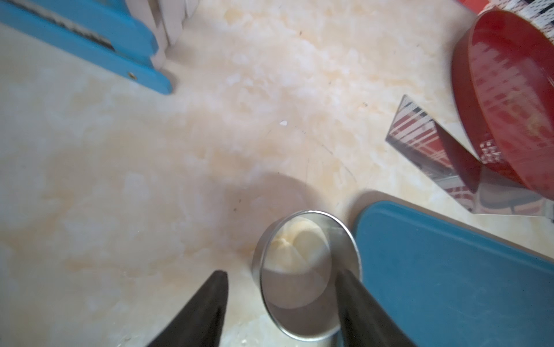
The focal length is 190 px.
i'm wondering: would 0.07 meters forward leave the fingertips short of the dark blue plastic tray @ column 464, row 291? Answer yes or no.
no
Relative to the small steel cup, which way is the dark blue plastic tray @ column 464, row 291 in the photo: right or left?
right
